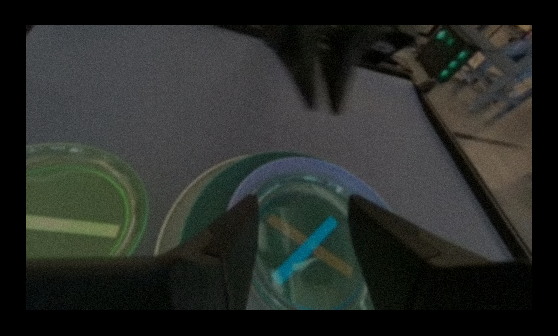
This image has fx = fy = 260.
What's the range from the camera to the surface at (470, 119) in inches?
122
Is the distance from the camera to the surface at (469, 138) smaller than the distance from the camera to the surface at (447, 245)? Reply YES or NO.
NO
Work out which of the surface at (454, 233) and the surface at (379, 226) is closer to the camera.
surface at (379, 226)
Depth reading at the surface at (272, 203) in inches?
10
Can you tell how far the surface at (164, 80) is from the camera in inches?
15
